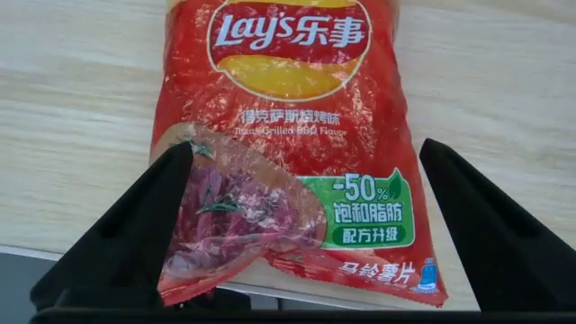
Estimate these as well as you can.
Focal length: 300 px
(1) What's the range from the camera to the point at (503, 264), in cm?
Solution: Approximately 7.5 centimetres.
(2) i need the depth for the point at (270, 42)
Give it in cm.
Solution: Somewhere near 13.8 centimetres.
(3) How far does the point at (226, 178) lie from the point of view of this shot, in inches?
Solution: Close to 4.8 inches.
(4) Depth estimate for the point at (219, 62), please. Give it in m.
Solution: Somewhere near 0.136 metres.
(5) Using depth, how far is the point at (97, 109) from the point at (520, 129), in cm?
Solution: 30.3 centimetres
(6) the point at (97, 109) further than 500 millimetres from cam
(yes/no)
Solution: no
